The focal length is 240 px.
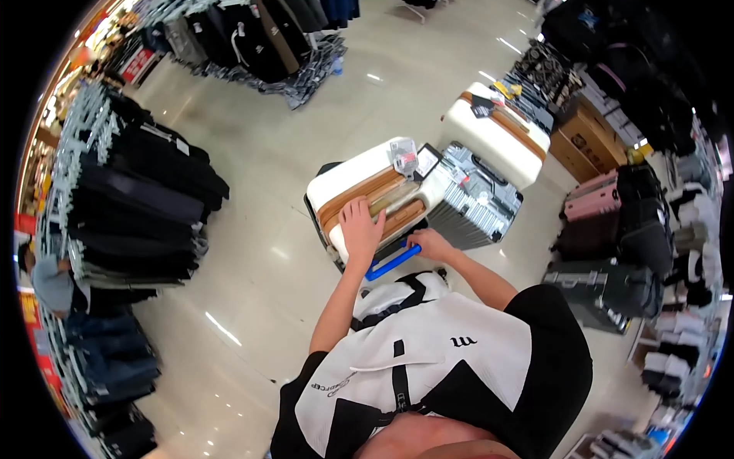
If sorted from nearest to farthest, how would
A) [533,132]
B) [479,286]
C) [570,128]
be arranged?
[479,286]
[533,132]
[570,128]

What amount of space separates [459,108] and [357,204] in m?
0.718

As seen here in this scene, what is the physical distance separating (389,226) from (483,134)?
2.144 ft

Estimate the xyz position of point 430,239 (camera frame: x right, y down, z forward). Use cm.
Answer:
(17.9, 2.7, 65.1)

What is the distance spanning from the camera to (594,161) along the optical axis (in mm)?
1425

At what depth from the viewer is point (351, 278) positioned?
19.73 inches

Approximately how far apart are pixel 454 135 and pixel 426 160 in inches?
20.71

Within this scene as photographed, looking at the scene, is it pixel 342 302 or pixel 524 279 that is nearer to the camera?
pixel 342 302

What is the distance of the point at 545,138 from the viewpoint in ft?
2.791

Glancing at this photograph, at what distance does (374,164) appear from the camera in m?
0.640

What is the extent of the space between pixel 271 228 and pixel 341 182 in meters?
1.239

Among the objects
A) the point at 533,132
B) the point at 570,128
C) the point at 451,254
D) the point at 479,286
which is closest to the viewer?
the point at 479,286

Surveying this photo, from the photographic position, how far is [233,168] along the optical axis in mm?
1764

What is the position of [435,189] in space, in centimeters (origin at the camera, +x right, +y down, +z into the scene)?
(19.4, -11.4, 64.9)

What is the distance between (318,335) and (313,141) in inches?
67.37

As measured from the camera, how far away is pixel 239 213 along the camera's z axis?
176.7 centimetres

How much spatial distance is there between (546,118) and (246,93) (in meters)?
2.520

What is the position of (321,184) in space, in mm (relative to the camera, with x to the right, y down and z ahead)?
(-127, -123, 636)

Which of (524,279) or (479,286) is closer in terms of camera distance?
(479,286)

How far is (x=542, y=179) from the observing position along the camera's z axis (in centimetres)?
178.3

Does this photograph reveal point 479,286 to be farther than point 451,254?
No

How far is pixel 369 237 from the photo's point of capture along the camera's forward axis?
53.8cm

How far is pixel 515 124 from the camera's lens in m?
0.851
